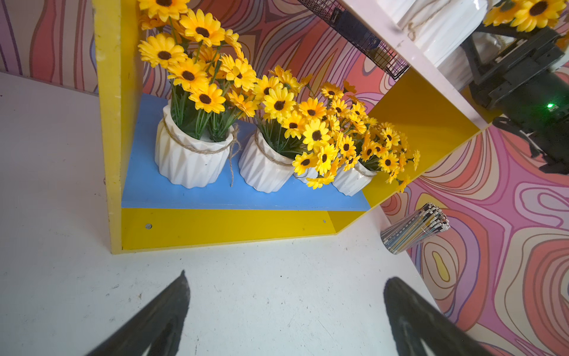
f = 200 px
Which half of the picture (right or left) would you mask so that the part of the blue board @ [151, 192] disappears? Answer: Left
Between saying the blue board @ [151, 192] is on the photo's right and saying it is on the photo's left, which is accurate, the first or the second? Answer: The second
